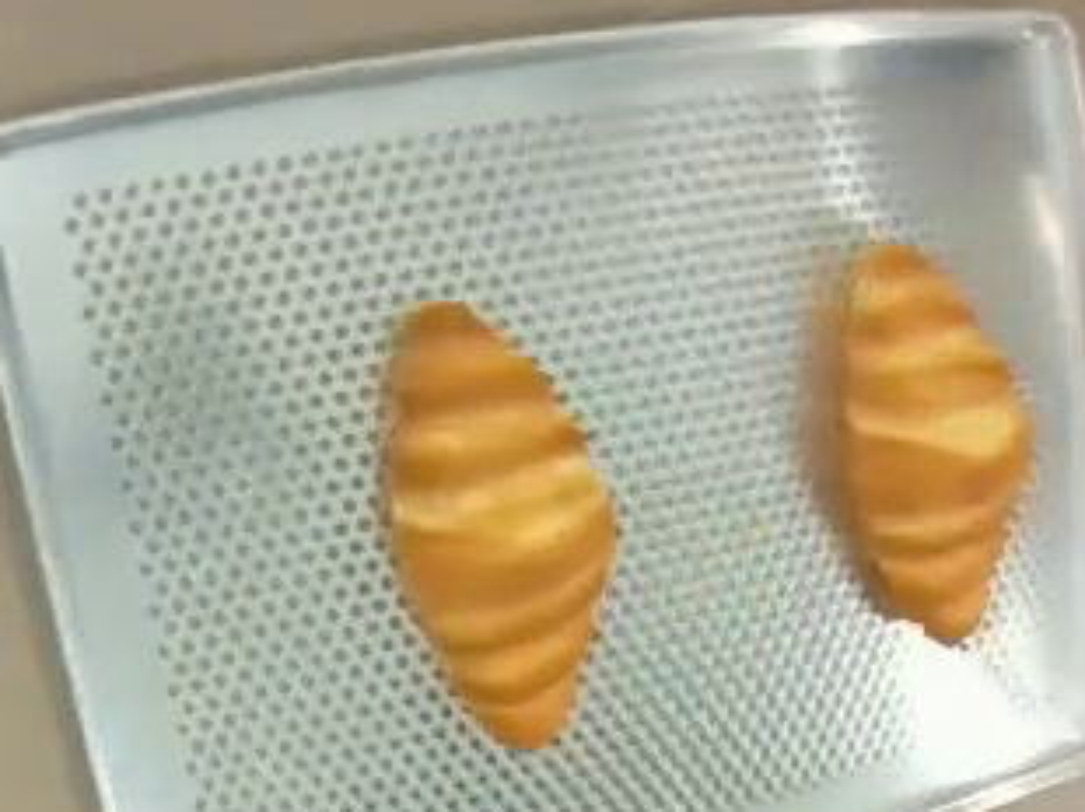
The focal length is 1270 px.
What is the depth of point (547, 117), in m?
0.40
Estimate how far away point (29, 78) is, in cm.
36.8
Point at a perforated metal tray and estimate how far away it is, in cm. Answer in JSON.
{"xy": [649, 201], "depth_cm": 40.6}
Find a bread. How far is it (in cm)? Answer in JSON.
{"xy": [498, 505], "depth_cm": 37.1}
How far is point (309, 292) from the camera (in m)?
0.40
